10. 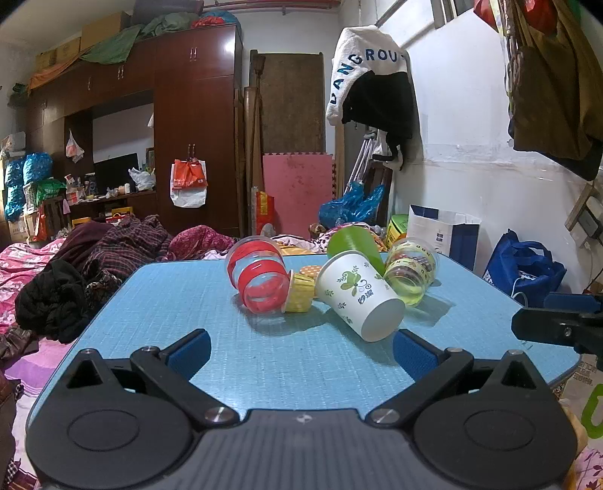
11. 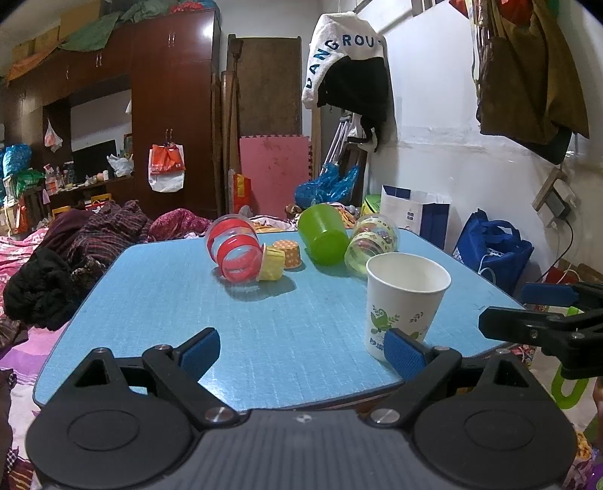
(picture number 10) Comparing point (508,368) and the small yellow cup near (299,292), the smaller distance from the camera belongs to point (508,368).
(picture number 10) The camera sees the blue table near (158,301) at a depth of one foot.
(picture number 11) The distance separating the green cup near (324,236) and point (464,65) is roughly three feet.
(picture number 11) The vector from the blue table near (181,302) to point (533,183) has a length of three feet.
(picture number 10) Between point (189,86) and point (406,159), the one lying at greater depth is point (189,86).
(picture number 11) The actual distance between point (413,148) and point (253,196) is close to six feet.
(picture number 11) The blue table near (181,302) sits one foot from the camera.
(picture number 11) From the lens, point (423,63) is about three feet away.
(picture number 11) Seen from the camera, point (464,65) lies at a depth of two feet.
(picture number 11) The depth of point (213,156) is seven feet.
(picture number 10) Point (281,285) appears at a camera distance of one foot.
